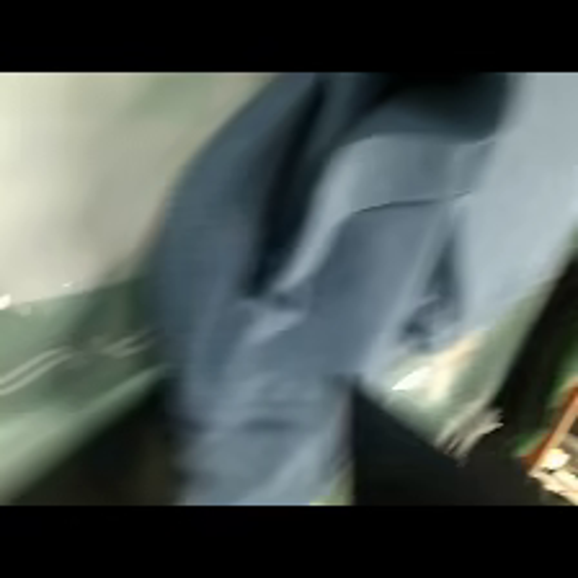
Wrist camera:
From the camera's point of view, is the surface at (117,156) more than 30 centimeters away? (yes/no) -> No.
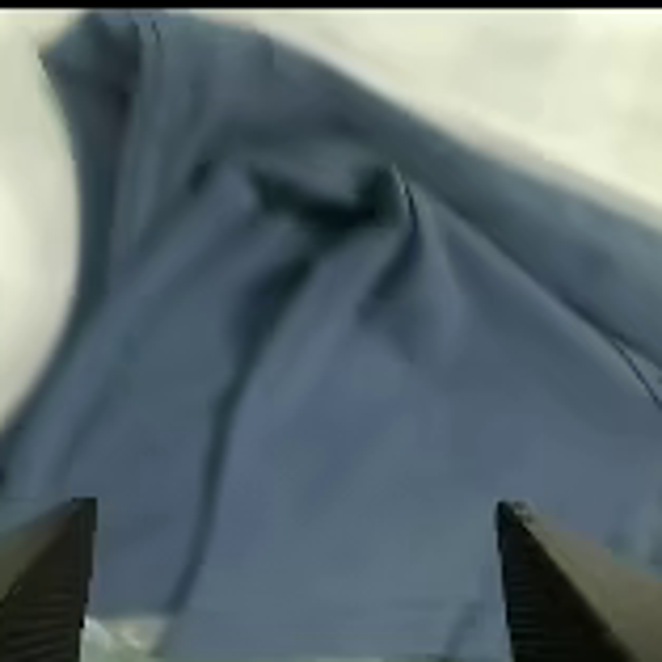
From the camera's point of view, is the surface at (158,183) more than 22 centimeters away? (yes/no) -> Yes.
